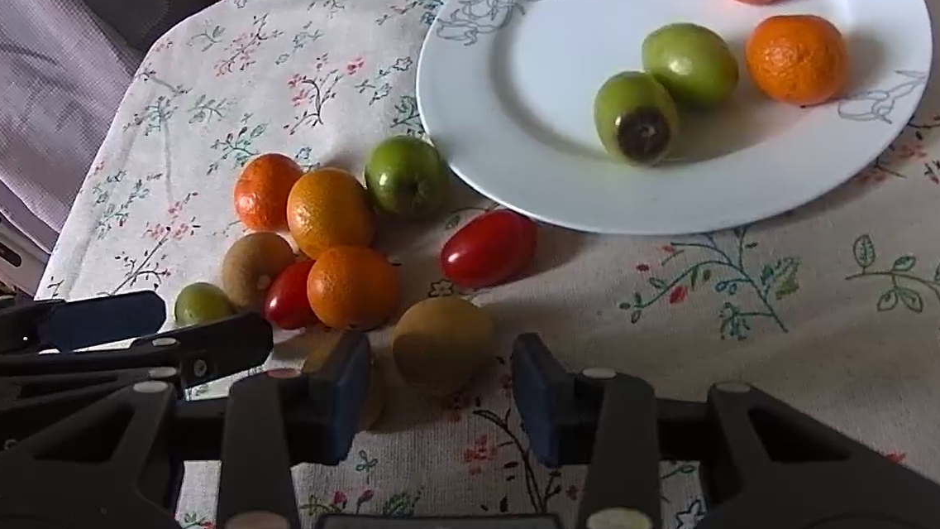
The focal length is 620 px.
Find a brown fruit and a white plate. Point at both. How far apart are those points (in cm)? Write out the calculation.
Brown fruit: at (443, 345), depth ~ 16.0 cm
White plate: at (446, 84), depth ~ 24.5 cm
Difference in the image plane ~ 8.5 cm
Depth difference = 24.5 - 16.0 = 8.5 cm
Total distance = sqrt(difference in the image plane**2 + depth difference**2) = sqrt(8.5**2 + 8.5**2) = 12.0 cm
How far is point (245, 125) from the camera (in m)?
0.326
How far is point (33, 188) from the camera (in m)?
0.588
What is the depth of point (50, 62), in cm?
53.0
